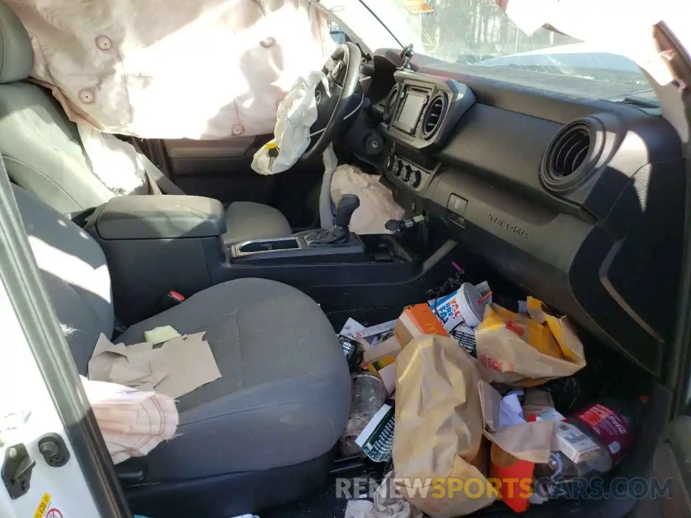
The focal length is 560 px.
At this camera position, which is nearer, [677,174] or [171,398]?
[677,174]

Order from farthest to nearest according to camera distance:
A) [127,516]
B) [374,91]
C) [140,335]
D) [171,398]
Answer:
[374,91] > [140,335] > [171,398] > [127,516]

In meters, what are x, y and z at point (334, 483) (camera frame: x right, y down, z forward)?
(-0.02, 0.51, 1.27)

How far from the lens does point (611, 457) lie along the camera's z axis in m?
1.12

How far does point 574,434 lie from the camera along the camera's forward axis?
110 cm

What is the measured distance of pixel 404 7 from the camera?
191 cm

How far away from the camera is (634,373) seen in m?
1.17

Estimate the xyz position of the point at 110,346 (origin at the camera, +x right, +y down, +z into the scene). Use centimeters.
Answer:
(-51, 19, 122)

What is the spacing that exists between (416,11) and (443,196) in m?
0.72

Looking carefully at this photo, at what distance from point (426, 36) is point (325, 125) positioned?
53 centimetres

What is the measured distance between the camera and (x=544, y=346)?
1.19 meters

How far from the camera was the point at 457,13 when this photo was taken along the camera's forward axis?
1803 mm

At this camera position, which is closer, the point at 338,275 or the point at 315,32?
the point at 338,275

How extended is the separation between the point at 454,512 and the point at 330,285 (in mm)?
745

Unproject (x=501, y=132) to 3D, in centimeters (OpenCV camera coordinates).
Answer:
(35, -28, 124)

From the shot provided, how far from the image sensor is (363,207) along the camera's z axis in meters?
1.92

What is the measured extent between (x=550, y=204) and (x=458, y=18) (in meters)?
1.03

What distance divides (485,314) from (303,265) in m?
0.54

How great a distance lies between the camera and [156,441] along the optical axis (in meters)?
0.98

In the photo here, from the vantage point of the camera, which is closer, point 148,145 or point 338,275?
point 338,275

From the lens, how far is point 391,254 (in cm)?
175

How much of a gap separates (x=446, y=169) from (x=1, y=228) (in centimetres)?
112

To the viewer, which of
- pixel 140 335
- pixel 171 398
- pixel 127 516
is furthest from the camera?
pixel 140 335
